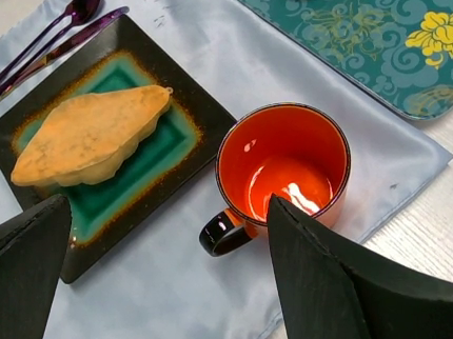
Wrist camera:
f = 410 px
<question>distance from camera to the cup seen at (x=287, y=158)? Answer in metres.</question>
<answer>0.343 m.</answer>
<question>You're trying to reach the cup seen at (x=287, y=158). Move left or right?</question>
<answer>Right.</answer>
